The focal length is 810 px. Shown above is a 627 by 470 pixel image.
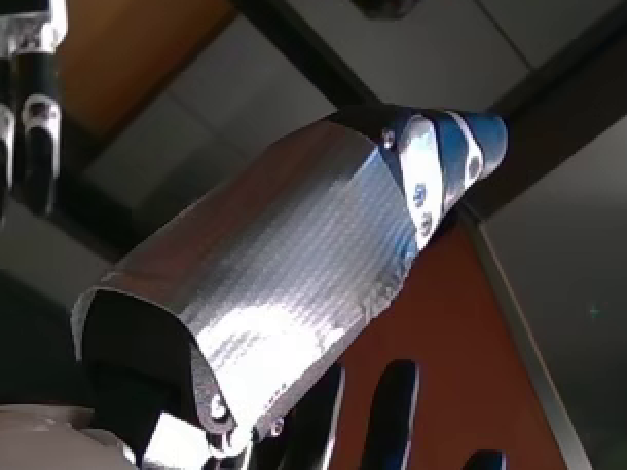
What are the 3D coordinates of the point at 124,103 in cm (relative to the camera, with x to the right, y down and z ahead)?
(-63.6, -43.8, 278.7)

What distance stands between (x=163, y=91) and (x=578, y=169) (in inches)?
49.89

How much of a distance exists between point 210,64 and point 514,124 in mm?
951

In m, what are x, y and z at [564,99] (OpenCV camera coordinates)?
(0.746, -0.401, 2.425)

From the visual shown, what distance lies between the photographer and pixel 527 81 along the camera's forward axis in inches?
98.72

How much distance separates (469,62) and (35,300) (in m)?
1.58

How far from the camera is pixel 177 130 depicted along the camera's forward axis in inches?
103.07

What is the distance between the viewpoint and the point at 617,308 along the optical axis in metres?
2.60

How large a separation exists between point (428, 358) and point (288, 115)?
1898 millimetres

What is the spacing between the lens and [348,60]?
2.48 metres

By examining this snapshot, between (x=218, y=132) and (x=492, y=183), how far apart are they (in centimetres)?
87.5

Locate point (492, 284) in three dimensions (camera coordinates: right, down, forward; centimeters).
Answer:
(16.6, 4.6, 74.4)

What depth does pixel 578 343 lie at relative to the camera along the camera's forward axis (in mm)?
2695

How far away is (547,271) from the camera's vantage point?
8.216 ft

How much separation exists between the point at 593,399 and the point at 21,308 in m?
2.02

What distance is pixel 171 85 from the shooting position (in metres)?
2.53

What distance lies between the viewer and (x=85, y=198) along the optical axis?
0.88 metres

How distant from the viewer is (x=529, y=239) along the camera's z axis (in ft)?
7.96
